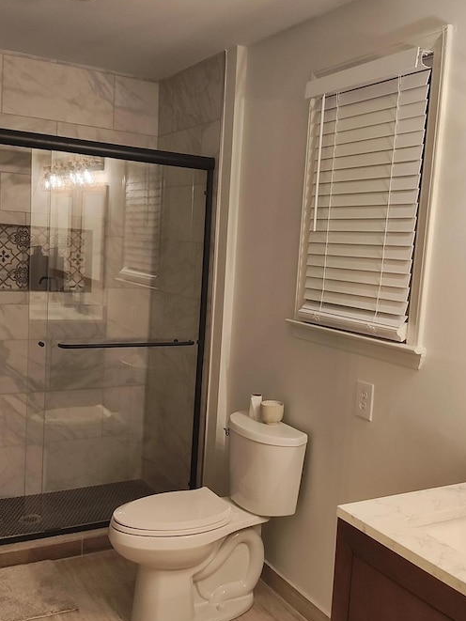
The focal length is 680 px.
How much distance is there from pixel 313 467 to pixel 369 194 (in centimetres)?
111

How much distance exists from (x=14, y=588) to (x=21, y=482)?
83 cm

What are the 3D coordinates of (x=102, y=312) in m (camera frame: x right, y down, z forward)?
(-0.63, 0.01, 3.31)

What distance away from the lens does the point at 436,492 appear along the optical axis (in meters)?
1.85

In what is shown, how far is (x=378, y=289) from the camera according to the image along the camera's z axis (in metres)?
2.35

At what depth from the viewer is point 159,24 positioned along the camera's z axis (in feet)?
9.63

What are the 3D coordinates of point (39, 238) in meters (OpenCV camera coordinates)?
(-0.89, -0.33, 3.16)

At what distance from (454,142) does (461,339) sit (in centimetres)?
61

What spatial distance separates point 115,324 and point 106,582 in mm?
1179

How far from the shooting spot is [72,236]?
10.3ft

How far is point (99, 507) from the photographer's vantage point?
3.42 metres

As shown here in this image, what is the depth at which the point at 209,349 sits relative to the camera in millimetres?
3417

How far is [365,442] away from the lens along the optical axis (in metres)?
2.46

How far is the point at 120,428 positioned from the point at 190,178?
1321 millimetres

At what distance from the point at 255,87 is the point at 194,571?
6.90 ft

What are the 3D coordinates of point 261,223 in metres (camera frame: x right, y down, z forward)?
(0.13, -0.39, 3.07)

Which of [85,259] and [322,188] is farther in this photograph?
[85,259]

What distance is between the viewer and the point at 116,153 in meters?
3.16

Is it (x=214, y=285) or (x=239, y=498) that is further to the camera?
(x=214, y=285)

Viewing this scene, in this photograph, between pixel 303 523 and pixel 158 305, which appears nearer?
pixel 303 523

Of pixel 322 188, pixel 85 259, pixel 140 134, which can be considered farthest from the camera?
pixel 140 134

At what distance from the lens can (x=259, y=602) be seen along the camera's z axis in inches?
113

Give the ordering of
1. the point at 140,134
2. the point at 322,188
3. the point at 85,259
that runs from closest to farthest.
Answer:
the point at 322,188 → the point at 85,259 → the point at 140,134
